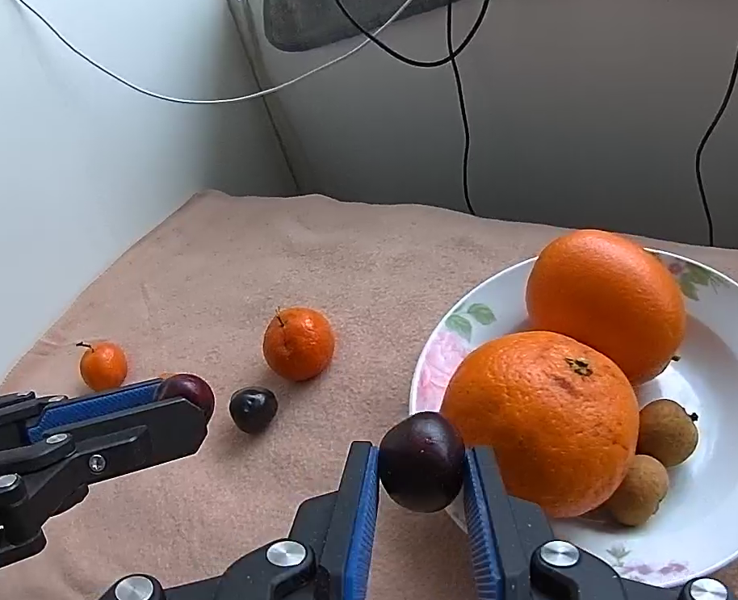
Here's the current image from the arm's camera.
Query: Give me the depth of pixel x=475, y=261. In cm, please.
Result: Roughly 31.4 cm.
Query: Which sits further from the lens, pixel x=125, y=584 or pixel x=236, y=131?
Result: Pixel x=236, y=131.
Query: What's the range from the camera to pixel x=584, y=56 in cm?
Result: Roughly 34.9 cm.
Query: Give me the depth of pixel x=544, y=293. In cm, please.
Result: Roughly 20.3 cm.
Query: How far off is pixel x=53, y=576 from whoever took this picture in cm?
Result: Roughly 21.2 cm.
